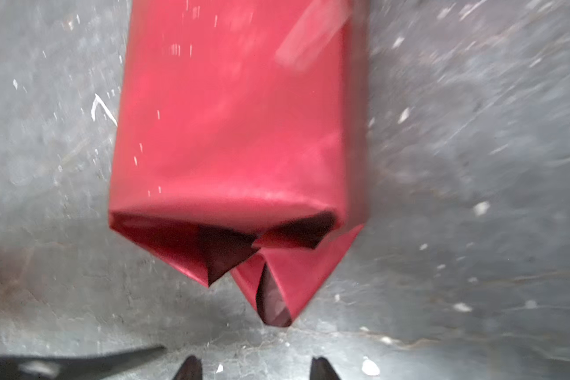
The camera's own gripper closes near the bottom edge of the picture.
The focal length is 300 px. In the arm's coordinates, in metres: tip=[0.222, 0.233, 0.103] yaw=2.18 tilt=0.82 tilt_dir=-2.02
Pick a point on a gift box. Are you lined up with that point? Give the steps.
Gift box: pixel (237, 182)
Going straight down, the gripper lands at: (328, 324)
Offset right in the image ≈ -0.011 m
Offset up in the image ≈ 0.061 m
Image right, in the arm's axes = (cos(yaw), sin(yaw)) = (cos(2.18), sin(2.18)) = (-0.572, 0.820)
Image up, in the arm's axes = (-sin(yaw), cos(yaw)) = (-0.820, -0.572)
Move = offset right * image right + offset up * image up = -0.011 * (-0.572, 0.820) + 0.061 * (-0.820, -0.572) = (-0.044, -0.044) m
Target = tip + move = (0.222, 0.233) + (-0.044, -0.044) = (0.178, 0.189) m
Distance to move = sqrt((-0.044)^2 + (-0.044)^2) = 0.062 m
Lined up (within 0.02 m)? 0.062 >= 0.02, so no
